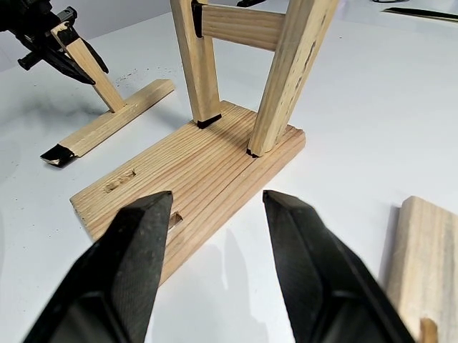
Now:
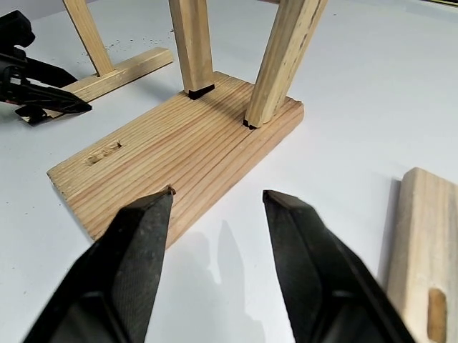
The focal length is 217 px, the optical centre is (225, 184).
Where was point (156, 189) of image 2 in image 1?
hidden
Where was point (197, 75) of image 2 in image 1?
[205, 107]
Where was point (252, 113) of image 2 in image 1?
[254, 142]
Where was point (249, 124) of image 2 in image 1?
[252, 153]
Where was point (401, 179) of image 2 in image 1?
[400, 206]
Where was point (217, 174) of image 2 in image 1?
[221, 201]
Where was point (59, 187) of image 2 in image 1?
[80, 213]
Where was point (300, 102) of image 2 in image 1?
[301, 130]
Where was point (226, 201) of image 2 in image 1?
[230, 226]
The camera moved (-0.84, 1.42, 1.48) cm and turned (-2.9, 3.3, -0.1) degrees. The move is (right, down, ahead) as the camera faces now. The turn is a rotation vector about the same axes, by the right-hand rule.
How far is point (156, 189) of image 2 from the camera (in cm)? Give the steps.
Match in image 1: hidden, so can't triangulate
Depth: about 17.5 cm
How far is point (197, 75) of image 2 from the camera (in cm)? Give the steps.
Match in image 1: (205, 107)
Lens distortion: small
Corrected for the turn = (205, 107) rotated by (2.9, -3.3, 0.1) degrees = (192, 94)
Parallax in y = 94 - 75 = 19 px
Pixels from centre = 94 - 184 = -90 px
Depth = (focal length * move down - pixels from centre * move ahead) / parallax = (217 * 1.42 - (-90) * 1.48) / 19 = (308.14 - (-133.2)) / 19 = 441.34 / 19 = 23.2 cm
